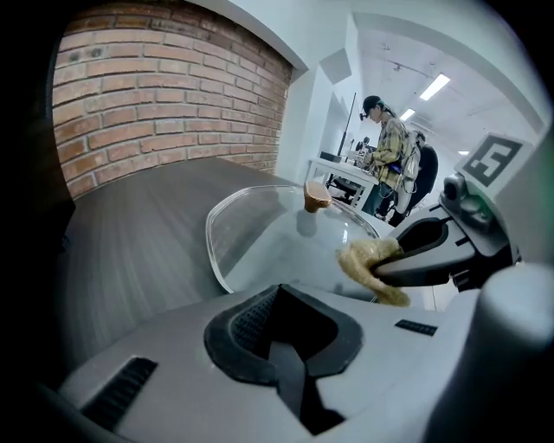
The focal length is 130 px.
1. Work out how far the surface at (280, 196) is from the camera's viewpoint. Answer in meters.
About 0.300 meters
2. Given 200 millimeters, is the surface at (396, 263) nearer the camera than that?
Yes
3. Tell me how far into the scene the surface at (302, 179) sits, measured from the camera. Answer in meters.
About 1.175 meters
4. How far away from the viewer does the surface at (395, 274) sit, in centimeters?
About 9.1 centimeters
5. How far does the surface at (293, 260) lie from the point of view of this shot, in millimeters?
About 158 millimeters
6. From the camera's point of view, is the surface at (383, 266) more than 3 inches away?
Yes
